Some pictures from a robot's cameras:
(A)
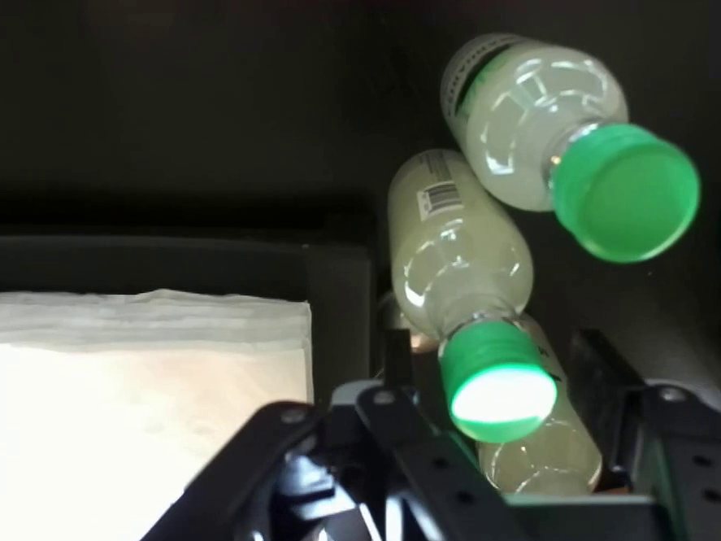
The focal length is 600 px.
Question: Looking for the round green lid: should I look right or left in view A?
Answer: right

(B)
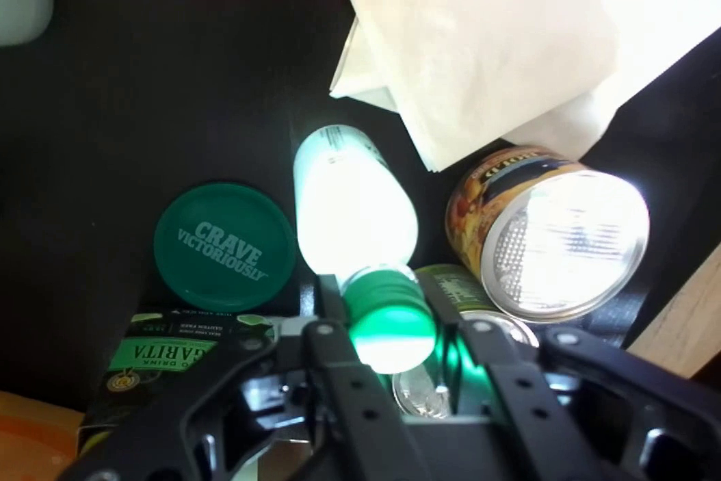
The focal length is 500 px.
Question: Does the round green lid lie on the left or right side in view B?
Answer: left

